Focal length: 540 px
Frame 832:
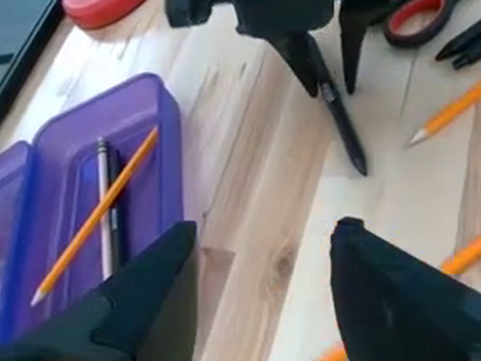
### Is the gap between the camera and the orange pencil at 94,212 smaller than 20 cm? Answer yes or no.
no

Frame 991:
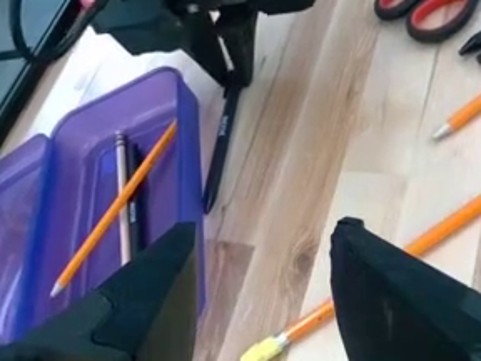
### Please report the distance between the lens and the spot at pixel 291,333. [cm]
30.8 cm

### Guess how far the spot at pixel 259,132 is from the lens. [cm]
40.5 cm

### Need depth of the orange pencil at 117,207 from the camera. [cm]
42.0 cm

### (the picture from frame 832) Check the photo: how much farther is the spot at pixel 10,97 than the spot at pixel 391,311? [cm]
52.6 cm

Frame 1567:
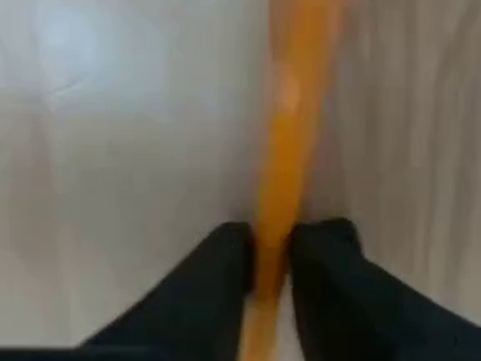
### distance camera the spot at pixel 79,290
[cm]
9.8 cm

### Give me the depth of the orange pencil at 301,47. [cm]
8.5 cm

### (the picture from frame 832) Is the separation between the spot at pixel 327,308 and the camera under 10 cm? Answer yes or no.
no

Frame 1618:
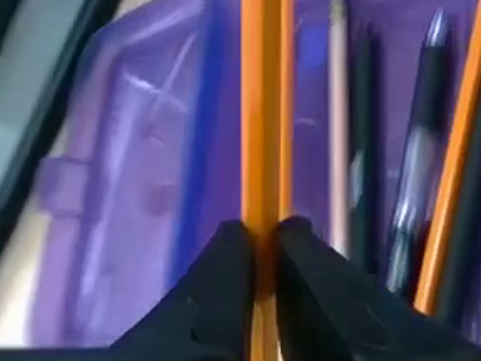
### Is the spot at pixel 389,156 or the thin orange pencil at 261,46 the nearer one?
the thin orange pencil at 261,46

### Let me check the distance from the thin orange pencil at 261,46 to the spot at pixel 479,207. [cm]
13.3 cm

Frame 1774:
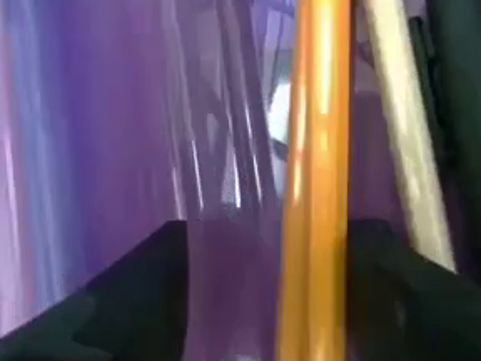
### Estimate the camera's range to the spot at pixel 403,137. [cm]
9.4 cm

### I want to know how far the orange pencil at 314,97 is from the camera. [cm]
9.4 cm

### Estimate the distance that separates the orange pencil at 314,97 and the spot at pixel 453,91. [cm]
2.4 cm

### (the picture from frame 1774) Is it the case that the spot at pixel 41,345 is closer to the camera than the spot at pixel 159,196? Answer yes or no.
yes

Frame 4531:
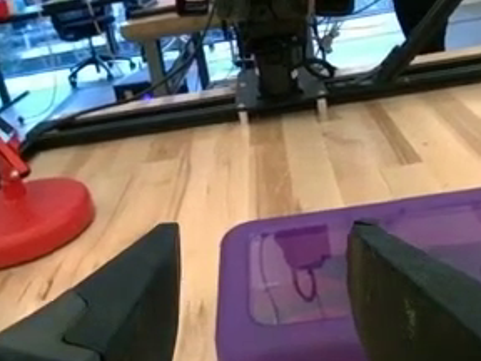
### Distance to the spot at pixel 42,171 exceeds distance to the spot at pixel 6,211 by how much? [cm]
17.2 cm

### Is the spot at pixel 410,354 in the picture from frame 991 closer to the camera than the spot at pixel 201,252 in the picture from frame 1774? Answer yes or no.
yes

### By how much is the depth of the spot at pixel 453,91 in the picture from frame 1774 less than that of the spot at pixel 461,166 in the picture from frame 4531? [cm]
43.2 cm

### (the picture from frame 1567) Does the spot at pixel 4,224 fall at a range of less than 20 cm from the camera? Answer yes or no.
yes

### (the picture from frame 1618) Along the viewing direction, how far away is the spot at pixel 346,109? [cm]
23.7 cm

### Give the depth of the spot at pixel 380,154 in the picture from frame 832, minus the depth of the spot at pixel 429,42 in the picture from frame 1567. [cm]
25.6 cm

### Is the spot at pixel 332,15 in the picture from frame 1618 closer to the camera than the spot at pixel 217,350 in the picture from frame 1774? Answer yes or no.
no

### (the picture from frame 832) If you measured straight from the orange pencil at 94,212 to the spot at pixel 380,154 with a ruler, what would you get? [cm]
21.7 cm

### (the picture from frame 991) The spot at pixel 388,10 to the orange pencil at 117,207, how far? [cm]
25.1 cm

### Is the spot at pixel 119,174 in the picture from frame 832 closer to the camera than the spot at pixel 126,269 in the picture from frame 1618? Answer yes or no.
no

